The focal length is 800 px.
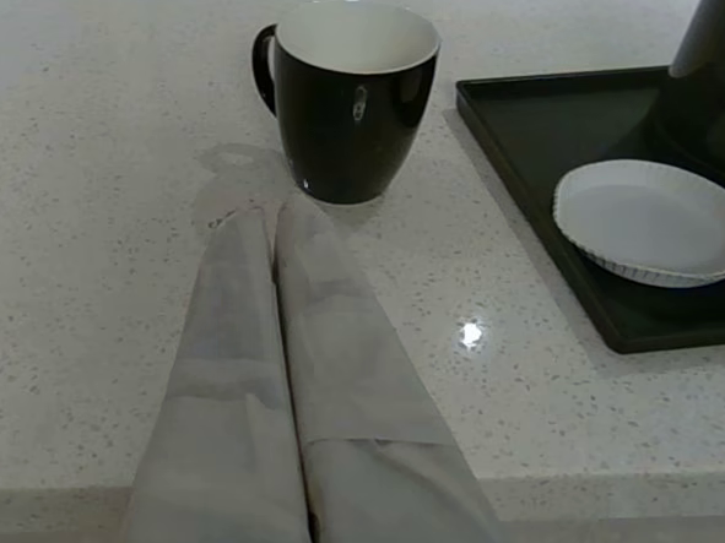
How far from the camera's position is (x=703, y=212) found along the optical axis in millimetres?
494

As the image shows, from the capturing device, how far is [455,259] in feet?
1.523

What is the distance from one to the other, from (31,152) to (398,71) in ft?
0.812

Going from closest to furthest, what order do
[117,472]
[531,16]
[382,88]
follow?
[117,472] < [382,88] < [531,16]

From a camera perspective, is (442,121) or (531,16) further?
(531,16)

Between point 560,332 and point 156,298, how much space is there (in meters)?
0.208

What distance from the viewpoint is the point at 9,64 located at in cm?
57.7

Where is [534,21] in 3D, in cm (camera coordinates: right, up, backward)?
(13.6, 20.6, -69.6)

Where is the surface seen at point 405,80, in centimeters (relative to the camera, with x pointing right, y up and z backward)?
(2.0, 9.8, -42.3)

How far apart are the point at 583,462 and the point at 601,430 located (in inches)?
0.88

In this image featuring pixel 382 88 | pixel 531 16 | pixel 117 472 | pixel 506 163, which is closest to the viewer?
pixel 117 472

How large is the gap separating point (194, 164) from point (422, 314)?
7.15 inches

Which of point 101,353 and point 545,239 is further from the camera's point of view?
point 545,239

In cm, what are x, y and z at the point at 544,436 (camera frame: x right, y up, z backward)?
(7.9, -7.5, -38.1)

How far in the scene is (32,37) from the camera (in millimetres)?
615

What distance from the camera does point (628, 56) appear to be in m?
0.657

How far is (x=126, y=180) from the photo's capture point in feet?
1.583

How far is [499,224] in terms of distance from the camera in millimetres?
491

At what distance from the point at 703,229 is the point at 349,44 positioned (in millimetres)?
223

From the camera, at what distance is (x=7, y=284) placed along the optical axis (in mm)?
403

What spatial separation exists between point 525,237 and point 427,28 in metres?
0.131

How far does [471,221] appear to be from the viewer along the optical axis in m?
0.490

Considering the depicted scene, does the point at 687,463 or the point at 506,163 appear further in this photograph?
the point at 506,163
